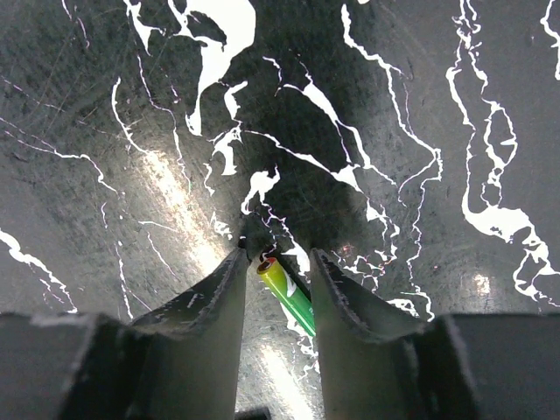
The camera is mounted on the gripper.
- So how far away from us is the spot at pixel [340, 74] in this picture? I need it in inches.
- 4.8 inches.
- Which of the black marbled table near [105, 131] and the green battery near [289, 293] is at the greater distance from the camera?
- The green battery.
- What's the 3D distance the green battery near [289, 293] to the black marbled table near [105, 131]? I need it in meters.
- 0.100 meters.
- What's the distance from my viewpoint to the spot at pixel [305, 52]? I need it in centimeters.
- 11.9 centimeters.
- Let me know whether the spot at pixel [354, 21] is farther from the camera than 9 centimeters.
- Yes.
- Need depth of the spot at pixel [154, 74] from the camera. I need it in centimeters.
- 12.2 centimeters.
